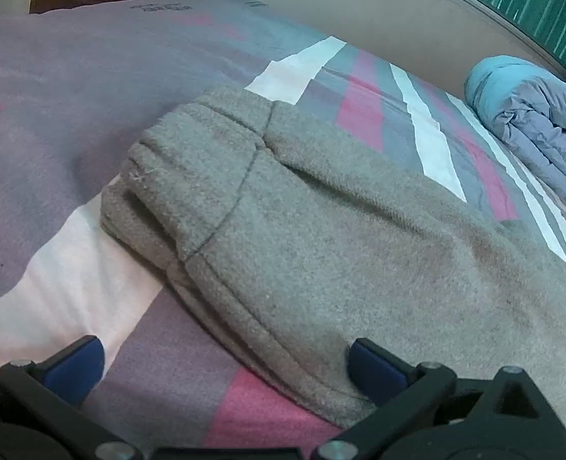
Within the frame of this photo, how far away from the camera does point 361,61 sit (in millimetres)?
827

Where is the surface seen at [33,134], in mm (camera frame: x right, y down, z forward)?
(-142, -59, 181)

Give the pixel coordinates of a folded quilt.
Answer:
[561, 148]

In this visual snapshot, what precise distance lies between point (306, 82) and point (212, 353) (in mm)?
404

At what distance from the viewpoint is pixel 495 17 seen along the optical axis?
4.367 ft

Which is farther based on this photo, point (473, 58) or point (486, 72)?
point (473, 58)

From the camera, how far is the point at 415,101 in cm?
66.5

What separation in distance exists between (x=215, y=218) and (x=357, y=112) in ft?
1.119

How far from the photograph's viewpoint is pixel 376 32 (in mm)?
1461

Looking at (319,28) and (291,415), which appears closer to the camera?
(291,415)

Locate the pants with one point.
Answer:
[317, 235]

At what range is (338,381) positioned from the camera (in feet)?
0.434

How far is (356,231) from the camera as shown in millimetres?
202

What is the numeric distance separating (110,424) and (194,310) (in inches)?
2.21

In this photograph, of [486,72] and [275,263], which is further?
[486,72]

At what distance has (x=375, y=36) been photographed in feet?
4.822

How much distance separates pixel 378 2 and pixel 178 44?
136.2 centimetres

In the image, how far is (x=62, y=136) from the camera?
0.624ft

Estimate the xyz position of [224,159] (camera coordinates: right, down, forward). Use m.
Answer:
(-0.028, -0.035, 0.182)
